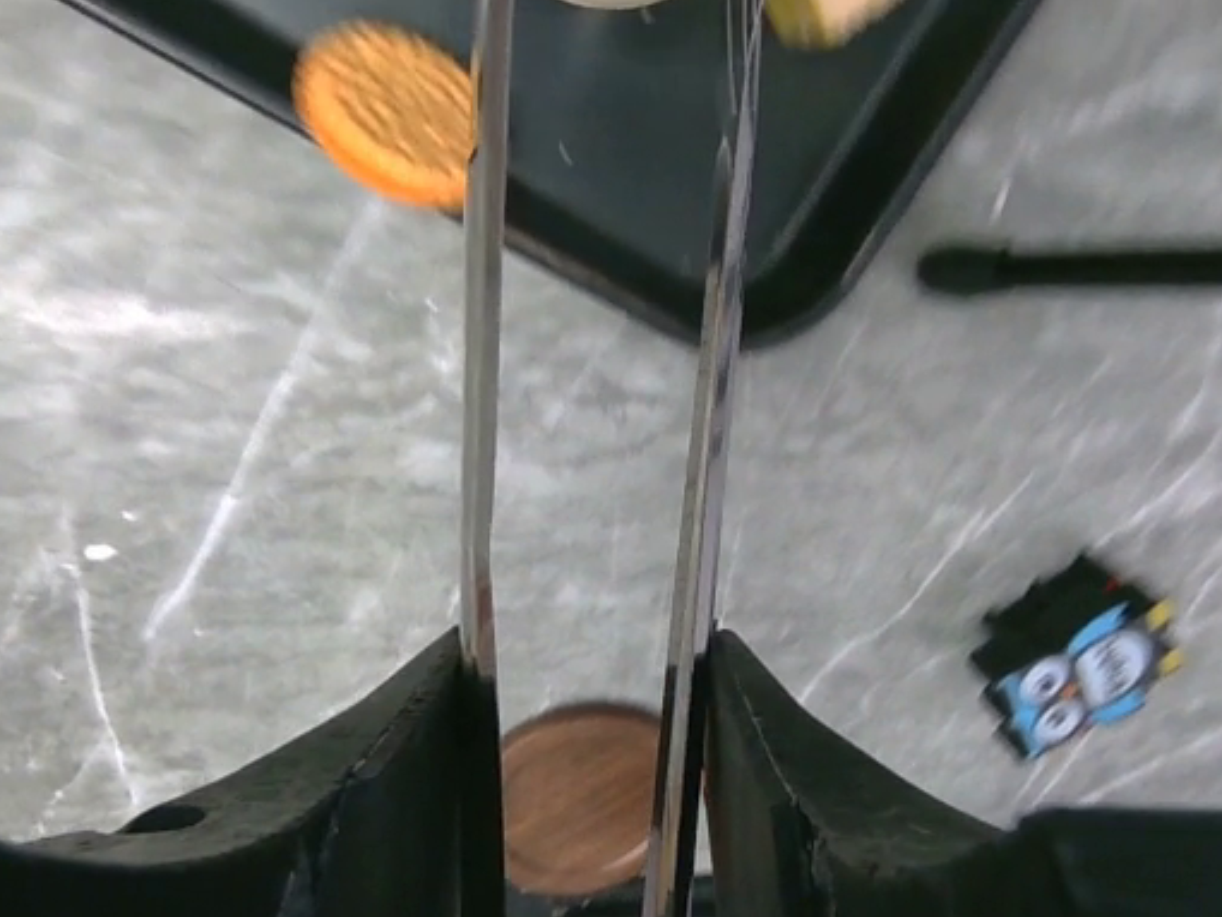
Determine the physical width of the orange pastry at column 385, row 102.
A gripper closing on the orange pastry at column 385, row 102 needs an opening of about 4.0 cm.
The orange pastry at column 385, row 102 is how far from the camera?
Seen from the camera, the orange pastry at column 385, row 102 lies at a depth of 20.6 cm.
